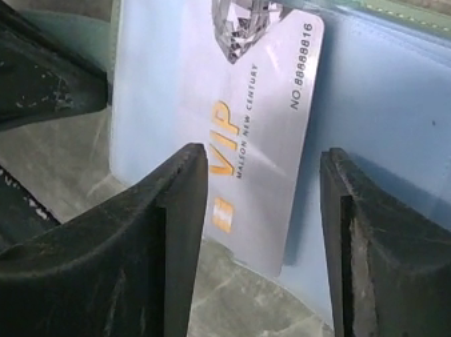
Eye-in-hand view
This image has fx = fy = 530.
Along the gripper's pointing direction, how far is the fingertip plane from the white-grey VIP card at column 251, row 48?
a. 4.1 cm
b. 6.0 cm
c. 8.8 cm
d. 2.7 cm
d
Estimate the left/right move needed to align the gripper with the white-grey VIP card. Use centimetres.
Left 0.7 cm.
